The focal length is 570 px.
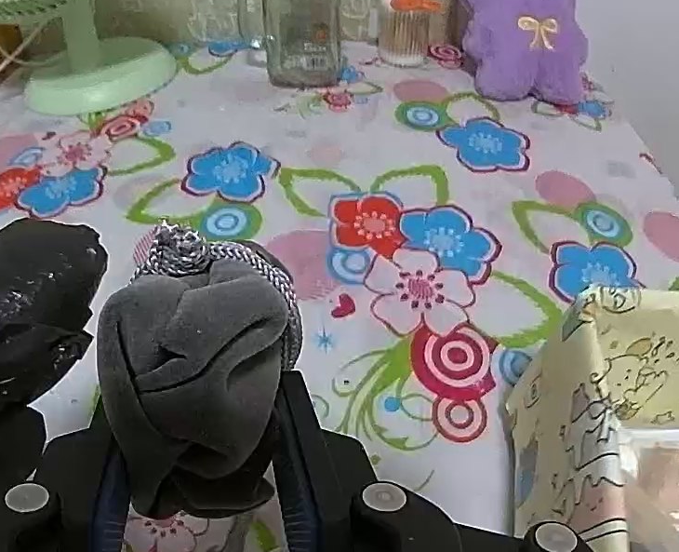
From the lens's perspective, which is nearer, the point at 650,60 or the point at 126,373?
the point at 126,373

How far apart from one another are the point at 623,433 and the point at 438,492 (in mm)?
90

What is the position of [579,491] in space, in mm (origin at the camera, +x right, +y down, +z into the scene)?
(82, 69, 168)

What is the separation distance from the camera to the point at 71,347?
0.13 metres

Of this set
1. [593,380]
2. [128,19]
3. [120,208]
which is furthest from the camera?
[128,19]

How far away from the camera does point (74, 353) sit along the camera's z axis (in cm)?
13.3

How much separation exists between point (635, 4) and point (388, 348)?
59.3cm

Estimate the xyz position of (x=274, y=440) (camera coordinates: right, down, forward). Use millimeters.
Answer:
(-10, 29, 97)

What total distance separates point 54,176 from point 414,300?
305 mm

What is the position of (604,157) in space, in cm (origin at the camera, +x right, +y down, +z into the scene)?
(24.3, -9.9, 47.0)

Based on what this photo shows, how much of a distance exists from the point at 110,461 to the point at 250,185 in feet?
1.14

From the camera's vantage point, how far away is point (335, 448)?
96 millimetres

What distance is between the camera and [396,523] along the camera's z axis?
76mm

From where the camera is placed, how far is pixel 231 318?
92 mm

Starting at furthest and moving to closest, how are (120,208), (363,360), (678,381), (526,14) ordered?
(526,14) > (120,208) > (363,360) > (678,381)

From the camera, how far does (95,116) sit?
49.8 centimetres

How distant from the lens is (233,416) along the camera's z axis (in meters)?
0.09

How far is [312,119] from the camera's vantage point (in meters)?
0.49

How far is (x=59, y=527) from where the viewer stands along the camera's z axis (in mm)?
69

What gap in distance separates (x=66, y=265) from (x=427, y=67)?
52.9cm

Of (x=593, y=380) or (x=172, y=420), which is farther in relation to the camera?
(x=593, y=380)

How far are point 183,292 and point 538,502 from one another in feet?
0.57

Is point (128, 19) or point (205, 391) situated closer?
point (205, 391)
